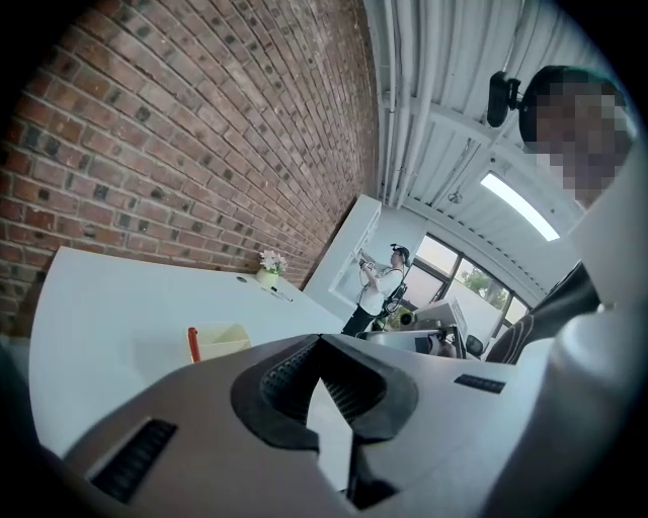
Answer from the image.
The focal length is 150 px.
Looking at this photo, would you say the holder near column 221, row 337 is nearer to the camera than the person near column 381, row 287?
yes
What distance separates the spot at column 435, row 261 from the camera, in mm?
2625 millimeters
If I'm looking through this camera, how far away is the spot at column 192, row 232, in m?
0.474 meters
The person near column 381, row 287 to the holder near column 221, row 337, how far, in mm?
1585 millimeters
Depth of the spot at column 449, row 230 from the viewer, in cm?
238.5 centimeters
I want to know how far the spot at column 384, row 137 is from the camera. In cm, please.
137.0 centimeters
